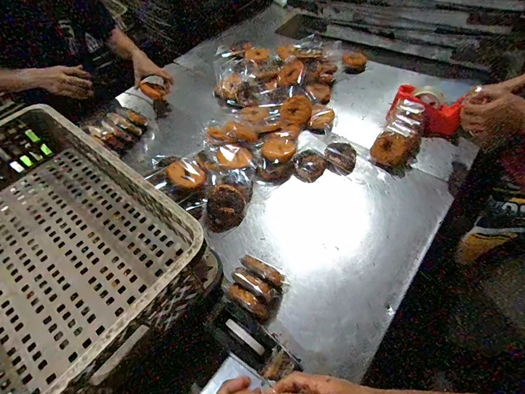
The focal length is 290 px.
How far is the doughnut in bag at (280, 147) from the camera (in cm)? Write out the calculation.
Edge pixels: (261, 149), (296, 149)
True span ≈ 10.3 cm
Span in the image = 296 - 261 = 35 px
Distance = focal length · true span / span in the image = 290 · 10.3 / 35 = 85.3 cm
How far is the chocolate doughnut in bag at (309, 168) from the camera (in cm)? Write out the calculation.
Edge pixels: (293, 165), (326, 165)
True span ≈ 9.8 cm
Span in the image = 326 - 293 = 33 px
Distance = focal length · true span / span in the image = 290 · 9.8 / 33 = 86.1 cm
